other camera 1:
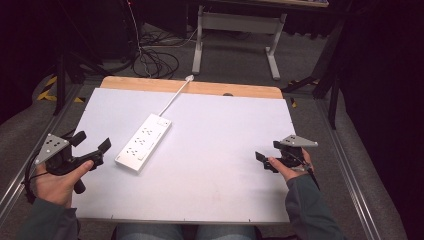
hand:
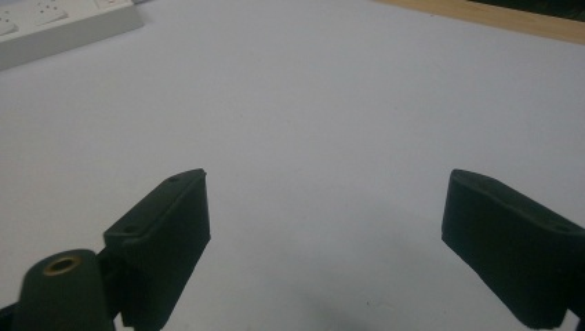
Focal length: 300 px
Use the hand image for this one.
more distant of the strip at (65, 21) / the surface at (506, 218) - The strip at (65, 21)
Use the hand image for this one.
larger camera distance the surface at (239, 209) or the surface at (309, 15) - The surface at (309, 15)
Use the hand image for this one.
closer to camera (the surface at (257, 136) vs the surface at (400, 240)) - The surface at (400, 240)
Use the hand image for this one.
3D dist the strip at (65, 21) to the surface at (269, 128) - 251 millimeters
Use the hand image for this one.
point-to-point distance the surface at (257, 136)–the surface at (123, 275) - 159 millimeters
